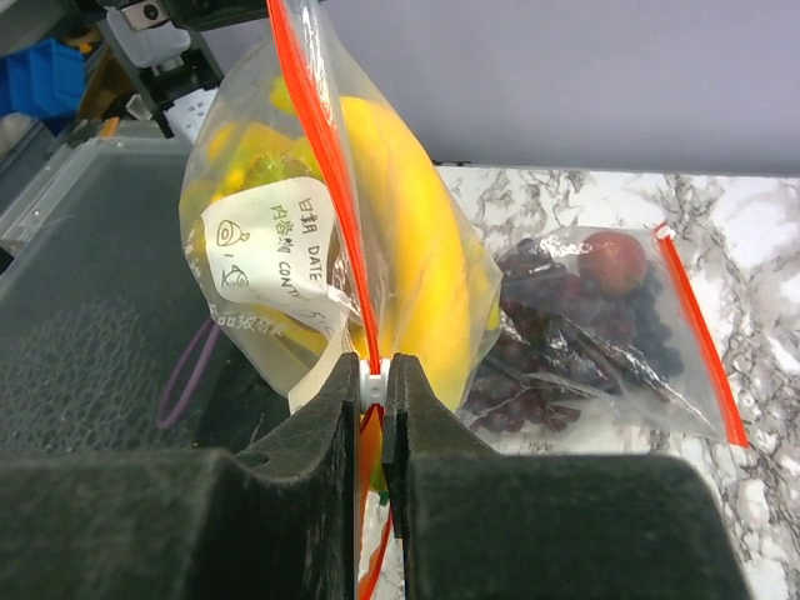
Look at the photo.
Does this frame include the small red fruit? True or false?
true
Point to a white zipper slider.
(x=375, y=383)
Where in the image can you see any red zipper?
(x=328, y=163)
